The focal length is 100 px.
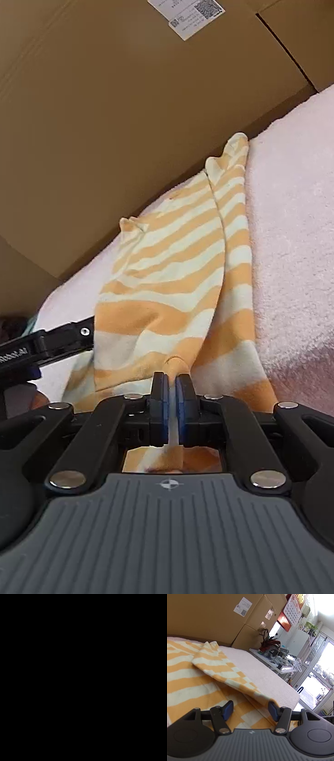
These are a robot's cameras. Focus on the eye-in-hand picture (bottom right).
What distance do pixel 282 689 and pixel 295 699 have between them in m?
0.07

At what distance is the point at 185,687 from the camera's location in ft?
0.44

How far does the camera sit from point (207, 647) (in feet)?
0.93

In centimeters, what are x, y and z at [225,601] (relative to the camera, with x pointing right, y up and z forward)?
(-10.9, 32.1, 29.7)

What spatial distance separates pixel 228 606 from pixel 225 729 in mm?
446

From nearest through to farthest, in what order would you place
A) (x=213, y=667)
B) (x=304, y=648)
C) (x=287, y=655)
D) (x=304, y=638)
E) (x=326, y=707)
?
(x=213, y=667), (x=287, y=655), (x=304, y=638), (x=304, y=648), (x=326, y=707)

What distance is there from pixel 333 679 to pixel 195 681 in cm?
242.3

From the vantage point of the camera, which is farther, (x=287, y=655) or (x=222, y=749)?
(x=287, y=655)

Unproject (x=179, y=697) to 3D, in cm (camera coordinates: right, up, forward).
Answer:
(-10.9, -2.9, 11.5)

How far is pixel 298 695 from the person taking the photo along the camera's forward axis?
38.4 centimetres

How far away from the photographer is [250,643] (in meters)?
0.64

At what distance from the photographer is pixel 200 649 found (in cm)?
29.0

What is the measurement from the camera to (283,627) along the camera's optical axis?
2.681 feet

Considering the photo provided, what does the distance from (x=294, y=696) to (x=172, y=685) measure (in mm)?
386

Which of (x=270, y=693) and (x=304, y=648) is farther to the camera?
(x=304, y=648)

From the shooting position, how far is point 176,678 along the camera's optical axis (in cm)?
13.8

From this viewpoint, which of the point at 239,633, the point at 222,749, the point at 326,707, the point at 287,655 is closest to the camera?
the point at 222,749

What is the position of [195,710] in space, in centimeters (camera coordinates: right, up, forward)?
(-5.6, -3.3, 8.2)

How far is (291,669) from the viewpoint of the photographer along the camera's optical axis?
81.4cm

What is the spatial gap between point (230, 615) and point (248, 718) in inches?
16.91

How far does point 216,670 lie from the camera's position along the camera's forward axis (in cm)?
19.5

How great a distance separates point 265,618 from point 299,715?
0.63m
